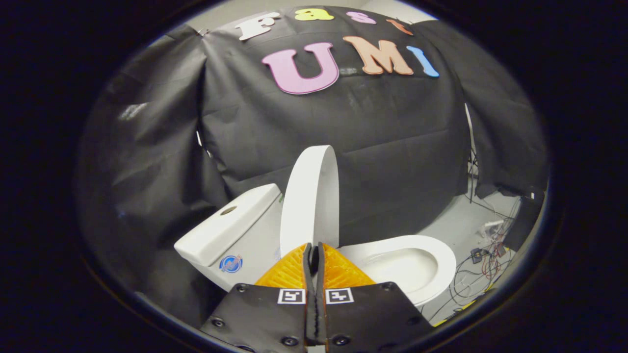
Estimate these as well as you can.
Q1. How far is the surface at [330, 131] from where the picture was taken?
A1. Measured from the camera, the surface at [330, 131] is 60.5 cm away.

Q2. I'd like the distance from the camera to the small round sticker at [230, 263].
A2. Along the camera's viewing axis, the small round sticker at [230, 263] is 21.3 cm out.

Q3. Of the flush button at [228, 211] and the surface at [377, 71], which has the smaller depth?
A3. In the comparison between the flush button at [228, 211] and the surface at [377, 71], the closer to the camera is the flush button at [228, 211].

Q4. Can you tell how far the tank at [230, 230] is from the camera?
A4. The tank at [230, 230] is at a depth of 24.3 cm.

